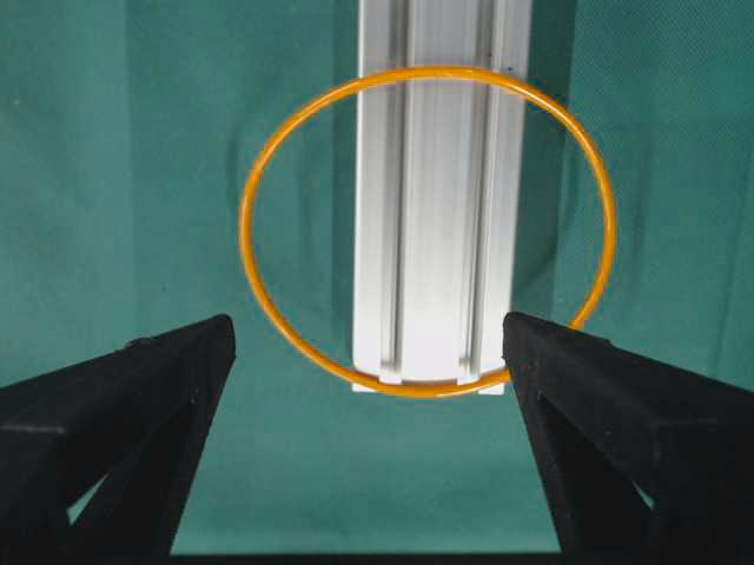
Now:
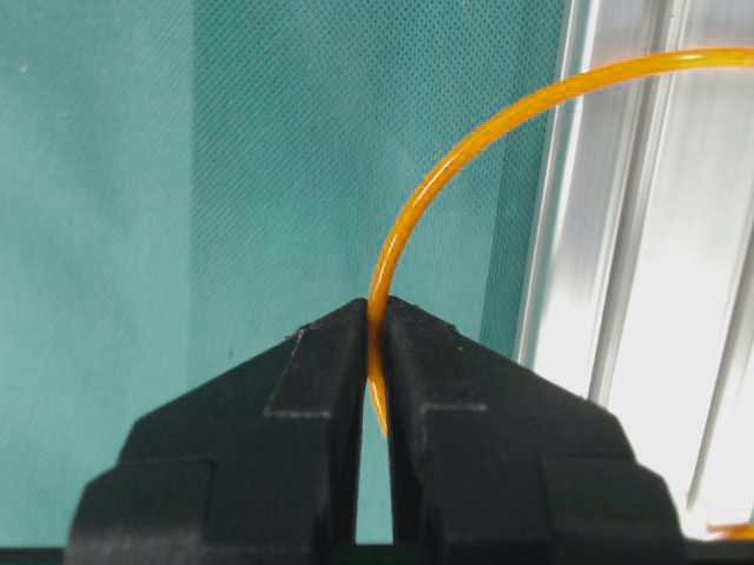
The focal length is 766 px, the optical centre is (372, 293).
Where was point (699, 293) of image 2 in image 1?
[455, 214]
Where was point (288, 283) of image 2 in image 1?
[201, 235]
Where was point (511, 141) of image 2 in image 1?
[337, 130]
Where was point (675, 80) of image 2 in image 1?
[417, 84]
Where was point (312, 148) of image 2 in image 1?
[208, 143]
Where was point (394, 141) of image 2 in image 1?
[260, 135]
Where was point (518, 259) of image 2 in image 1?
[353, 208]
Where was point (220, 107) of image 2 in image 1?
[146, 120]
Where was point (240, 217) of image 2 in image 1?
[165, 192]
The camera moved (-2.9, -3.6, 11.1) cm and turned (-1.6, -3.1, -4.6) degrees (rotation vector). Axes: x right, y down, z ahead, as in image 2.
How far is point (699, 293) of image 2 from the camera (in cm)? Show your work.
Same point in image 1: (455, 214)
Lens distortion: small
With the camera's turn undone = (455, 214) rotated by (1.6, 3.1, 4.6) degrees = (505, 200)
Disparity in x = 505 - 699 = -194 px
Pixels from centre = 505 - 372 = 133 px
Depth = (focal length · move right - pixels from centre · move ahead) / disparity = (766 · (-2.9) - 133 · 11.1) / (-194) = (-2221.4 - 1476.3) / (-194) = -3697.7 / (-194) = 19.1 cm
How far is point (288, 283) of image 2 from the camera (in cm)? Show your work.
Same point in image 1: (201, 235)
Lens distortion: small
With the camera's turn undone = (201, 235) rotated by (1.6, 3.1, 4.6) degrees = (250, 202)
Disparity in y = 202 - 283 = -81 px
Pixels from centre = 202 - 293 = -91 px
Depth = (focal length · move down - pixels from centre · move ahead) / disparity = (766 · (-3.6) - (-91) · 11.1) / (-81) = (-2757.6 - (-1010.1)) / (-81) = -1747.5 / (-81) = 21.6 cm
